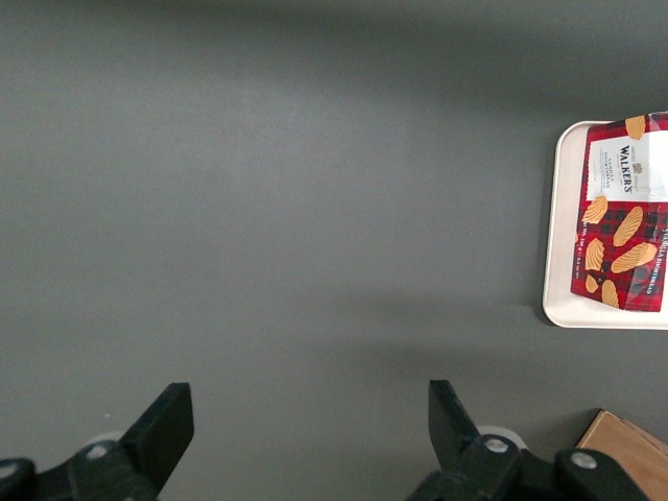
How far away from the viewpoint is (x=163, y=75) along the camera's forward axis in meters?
0.507

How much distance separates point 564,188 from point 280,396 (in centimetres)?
46.8

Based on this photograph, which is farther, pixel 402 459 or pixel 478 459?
pixel 402 459

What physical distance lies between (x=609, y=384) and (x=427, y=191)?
36.8 cm

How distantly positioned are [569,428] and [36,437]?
0.754 meters

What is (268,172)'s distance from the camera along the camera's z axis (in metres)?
0.521

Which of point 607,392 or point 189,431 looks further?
point 607,392

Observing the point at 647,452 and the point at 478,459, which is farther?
the point at 647,452

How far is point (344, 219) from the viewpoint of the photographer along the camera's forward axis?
0.528 metres

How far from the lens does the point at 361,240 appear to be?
53.1cm

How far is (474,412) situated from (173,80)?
0.594 m

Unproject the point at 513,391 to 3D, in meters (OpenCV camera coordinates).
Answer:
(0.243, 0.188, 0.556)

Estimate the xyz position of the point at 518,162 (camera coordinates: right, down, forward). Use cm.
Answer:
(23.2, -12.0, 51.6)

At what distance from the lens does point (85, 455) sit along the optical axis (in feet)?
0.334

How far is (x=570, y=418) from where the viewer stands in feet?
1.838

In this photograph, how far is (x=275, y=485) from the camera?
578mm

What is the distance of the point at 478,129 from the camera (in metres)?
0.511

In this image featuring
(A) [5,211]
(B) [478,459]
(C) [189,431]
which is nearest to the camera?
(B) [478,459]

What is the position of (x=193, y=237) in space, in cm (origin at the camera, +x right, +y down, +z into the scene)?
(-18.9, -2.4, 53.3)

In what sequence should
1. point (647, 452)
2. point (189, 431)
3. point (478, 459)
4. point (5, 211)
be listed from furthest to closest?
point (5, 211) → point (647, 452) → point (189, 431) → point (478, 459)

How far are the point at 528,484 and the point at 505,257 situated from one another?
47.3cm

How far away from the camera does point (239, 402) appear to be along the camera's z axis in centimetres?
56.3

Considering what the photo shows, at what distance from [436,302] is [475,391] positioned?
0.457 feet
